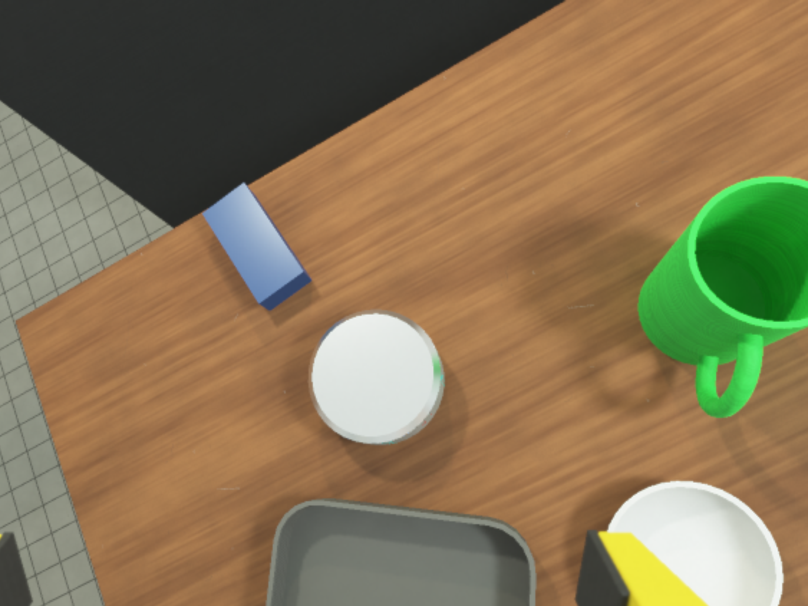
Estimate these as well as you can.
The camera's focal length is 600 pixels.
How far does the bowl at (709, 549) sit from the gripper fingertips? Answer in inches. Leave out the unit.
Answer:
12.8
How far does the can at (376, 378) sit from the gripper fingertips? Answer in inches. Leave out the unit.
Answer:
10.5
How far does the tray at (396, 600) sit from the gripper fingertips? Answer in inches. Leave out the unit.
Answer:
11.7
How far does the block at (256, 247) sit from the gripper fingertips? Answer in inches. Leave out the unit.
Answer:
13.5
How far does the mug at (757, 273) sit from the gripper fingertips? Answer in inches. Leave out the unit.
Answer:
14.3
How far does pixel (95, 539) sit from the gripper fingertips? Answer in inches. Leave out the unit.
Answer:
15.2
